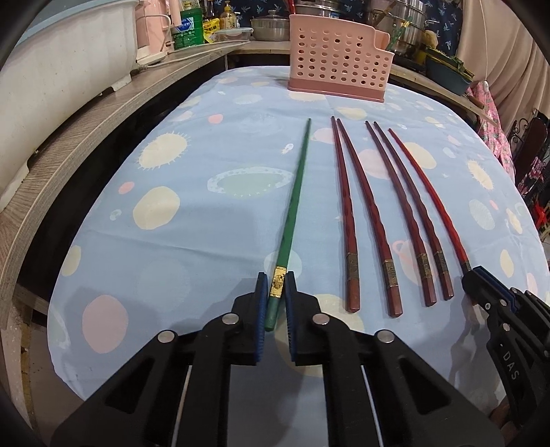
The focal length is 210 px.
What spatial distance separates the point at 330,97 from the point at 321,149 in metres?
0.171

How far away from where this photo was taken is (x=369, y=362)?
62 mm

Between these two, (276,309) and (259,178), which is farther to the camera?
(259,178)

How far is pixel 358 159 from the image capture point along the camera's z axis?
198 millimetres

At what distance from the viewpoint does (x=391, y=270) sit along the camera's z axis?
0.128 metres

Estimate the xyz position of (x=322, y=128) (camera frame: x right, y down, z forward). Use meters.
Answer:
(0.056, -0.114, 0.234)

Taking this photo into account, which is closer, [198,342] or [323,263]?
[198,342]

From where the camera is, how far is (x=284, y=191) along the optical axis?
17.3 cm

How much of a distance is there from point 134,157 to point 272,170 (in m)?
0.175

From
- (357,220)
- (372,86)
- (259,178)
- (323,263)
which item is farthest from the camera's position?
(372,86)

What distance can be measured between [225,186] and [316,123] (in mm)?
147

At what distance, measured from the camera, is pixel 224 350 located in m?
0.061

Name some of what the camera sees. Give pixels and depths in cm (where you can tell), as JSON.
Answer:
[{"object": "large white tub", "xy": [52, 69]}, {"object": "blue spotted tablecloth", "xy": [193, 241], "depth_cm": 14.5}, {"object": "pink perforated utensil basket", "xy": [339, 65], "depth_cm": 27.2}, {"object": "green chopstick", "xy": [296, 193], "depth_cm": 17.1}, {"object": "wooden counter", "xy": [86, 131]}]

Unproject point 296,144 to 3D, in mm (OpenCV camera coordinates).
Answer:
(22, -83, 213)

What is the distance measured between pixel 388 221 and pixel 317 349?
0.421 feet

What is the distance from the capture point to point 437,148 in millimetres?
233

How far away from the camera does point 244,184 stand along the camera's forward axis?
0.583ft

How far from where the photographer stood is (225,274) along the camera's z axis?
0.432 feet
